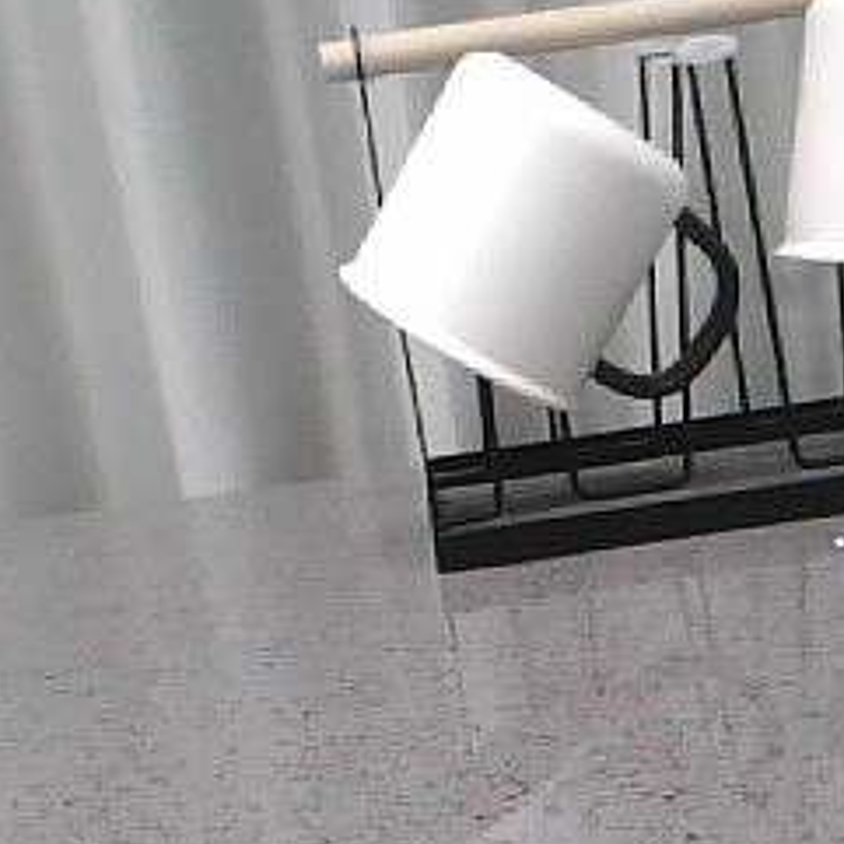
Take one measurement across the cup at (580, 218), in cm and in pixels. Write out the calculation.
Physical size ~ 8.6 cm
Opposite edges: (490, 376), (629, 133)
Apparent size = sqrt((629 - 490)**2 + (376 - 133)**2) = 280 px
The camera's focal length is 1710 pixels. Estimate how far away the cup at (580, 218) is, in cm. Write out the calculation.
Depth = focal length * physical size / apparent size = 1710 * 8.6 / 280 = 52.5 cm
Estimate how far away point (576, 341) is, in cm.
56.2
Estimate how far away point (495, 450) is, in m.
0.715
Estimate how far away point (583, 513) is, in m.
0.604
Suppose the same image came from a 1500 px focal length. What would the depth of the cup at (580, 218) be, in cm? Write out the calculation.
Depth = focal length * physical size / apparent size = 1500 * 8.6 / 280 = 46.1 cm
